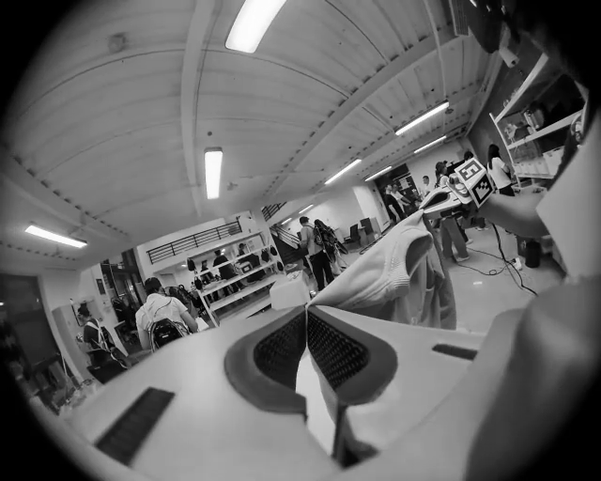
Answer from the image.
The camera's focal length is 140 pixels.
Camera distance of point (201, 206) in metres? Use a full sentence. Measured from the camera, point (201, 206) is 2.80m away.
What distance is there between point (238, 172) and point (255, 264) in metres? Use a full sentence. The estimated distance from point (255, 264) to point (238, 172) is 2.15m.
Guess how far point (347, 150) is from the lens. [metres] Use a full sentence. Point (347, 150) lies at roughly 3.13m from the camera.
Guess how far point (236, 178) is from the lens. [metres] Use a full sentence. The camera is separated from point (236, 178) by 2.49m.
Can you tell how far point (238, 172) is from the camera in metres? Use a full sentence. Looking through the camera, point (238, 172) is about 2.34m away.
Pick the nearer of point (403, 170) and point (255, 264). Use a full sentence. From the camera's viewpoint, the closer of point (403, 170) and point (255, 264) is point (255, 264).
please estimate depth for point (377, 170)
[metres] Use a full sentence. Point (377, 170) appears at a camera distance of 4.99m.
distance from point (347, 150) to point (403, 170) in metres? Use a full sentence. Point (347, 150) and point (403, 170) sit about 3.64m from each other.
